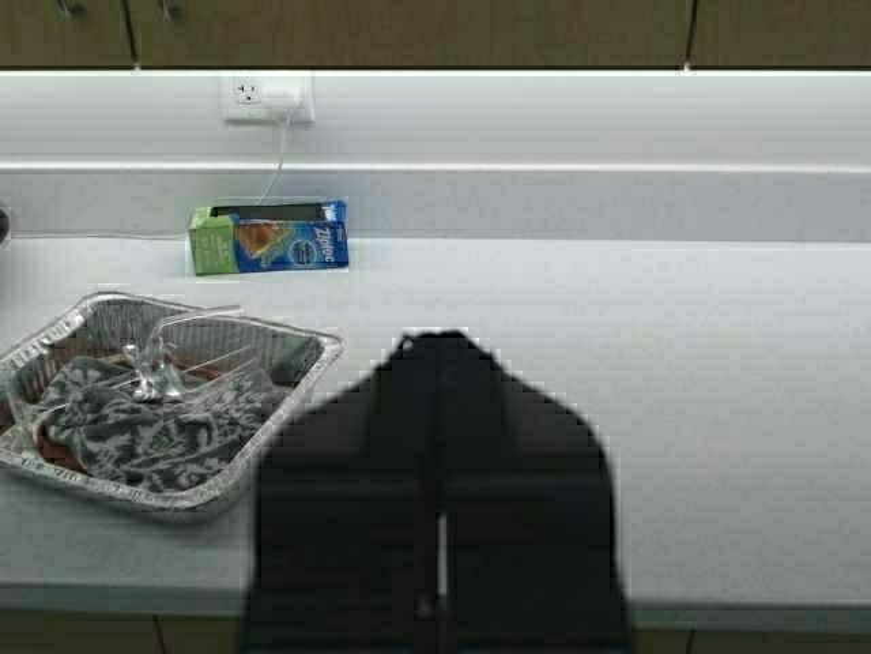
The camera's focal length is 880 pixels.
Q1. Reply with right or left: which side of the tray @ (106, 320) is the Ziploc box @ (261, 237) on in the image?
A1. right

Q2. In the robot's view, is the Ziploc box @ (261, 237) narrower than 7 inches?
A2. yes

